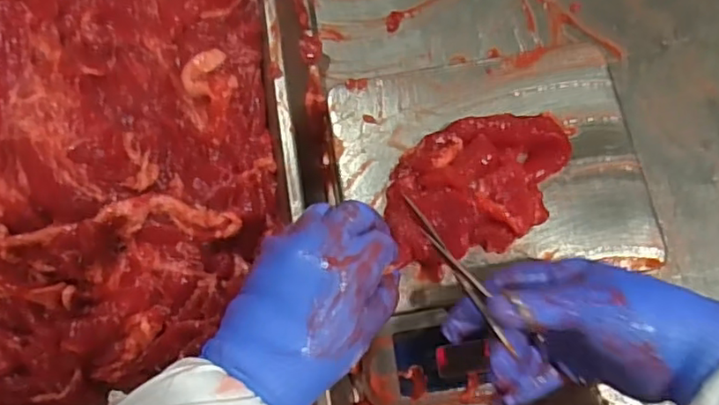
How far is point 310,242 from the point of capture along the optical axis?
0.369m

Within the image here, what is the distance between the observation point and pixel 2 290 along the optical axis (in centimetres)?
51.9

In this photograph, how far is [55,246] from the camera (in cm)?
52.3

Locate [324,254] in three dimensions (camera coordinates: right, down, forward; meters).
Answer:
(-0.021, 0.030, 0.358)

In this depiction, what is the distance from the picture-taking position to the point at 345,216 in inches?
15.07

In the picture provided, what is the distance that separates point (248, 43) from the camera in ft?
1.973

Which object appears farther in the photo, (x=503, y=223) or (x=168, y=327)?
(x=168, y=327)

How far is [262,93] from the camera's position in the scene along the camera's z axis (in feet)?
1.937

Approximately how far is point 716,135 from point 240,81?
46.5 cm

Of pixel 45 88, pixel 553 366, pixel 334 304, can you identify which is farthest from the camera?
pixel 45 88

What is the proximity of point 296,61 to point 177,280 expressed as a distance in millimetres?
240

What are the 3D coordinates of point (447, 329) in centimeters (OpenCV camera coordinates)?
(5.7, 8.4, 39.7)

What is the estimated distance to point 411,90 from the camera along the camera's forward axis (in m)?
0.484

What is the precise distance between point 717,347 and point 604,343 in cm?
5.8

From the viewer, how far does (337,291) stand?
35.5 cm

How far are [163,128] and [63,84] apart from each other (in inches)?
3.70

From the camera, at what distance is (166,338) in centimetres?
55.0

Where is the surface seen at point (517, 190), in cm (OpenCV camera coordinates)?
(11.1, -0.8, 42.7)

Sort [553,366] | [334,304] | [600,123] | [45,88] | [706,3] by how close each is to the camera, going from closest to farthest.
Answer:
1. [334,304]
2. [553,366]
3. [600,123]
4. [45,88]
5. [706,3]

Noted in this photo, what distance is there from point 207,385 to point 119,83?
34.5 cm

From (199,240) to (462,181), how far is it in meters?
0.261

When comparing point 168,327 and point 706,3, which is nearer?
point 168,327
